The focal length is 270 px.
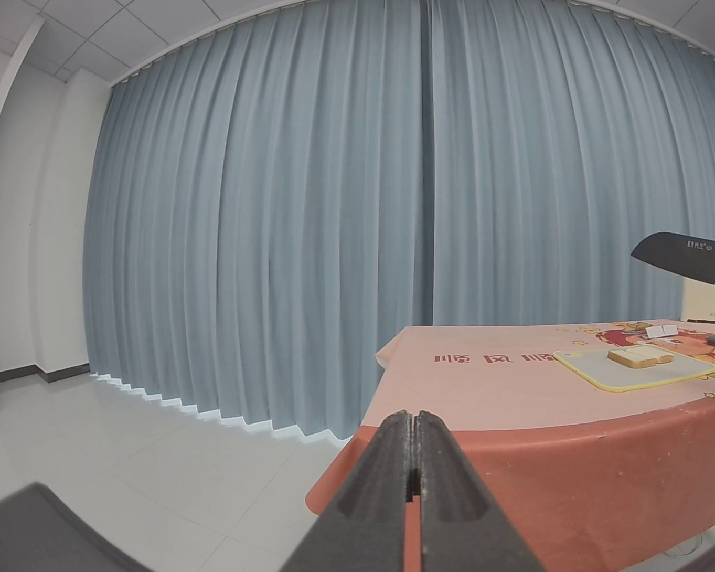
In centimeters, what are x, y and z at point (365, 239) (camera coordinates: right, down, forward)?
(3.9, -23.0, 132.5)

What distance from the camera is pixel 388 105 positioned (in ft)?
4.15

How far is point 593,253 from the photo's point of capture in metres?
1.02

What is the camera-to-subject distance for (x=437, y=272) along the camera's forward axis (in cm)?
121.0

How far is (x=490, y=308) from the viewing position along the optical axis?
1204 millimetres

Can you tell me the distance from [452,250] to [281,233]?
0.91 m

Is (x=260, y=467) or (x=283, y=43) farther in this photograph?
(x=283, y=43)

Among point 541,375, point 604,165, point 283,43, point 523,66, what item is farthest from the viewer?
point 283,43

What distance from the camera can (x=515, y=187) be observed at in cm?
112.2

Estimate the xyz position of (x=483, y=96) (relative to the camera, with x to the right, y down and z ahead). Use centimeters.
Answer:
(63.6, -101.7, 115.5)

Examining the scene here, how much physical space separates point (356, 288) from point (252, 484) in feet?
3.47

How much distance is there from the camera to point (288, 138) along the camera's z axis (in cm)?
143.9

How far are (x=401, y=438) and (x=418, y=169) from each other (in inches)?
52.43

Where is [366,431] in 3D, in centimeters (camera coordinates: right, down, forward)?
(0.5, 14.3, 25.3)

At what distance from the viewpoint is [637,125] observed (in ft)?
2.91

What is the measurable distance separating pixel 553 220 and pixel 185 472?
2.17 meters

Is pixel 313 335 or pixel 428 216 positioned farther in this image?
pixel 313 335

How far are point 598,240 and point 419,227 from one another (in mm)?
928

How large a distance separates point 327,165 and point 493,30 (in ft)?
4.34

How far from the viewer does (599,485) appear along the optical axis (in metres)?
0.17

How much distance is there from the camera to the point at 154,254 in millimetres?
1693

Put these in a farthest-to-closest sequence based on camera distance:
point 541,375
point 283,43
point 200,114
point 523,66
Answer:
point 200,114 → point 283,43 → point 523,66 → point 541,375

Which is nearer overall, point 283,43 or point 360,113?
point 360,113
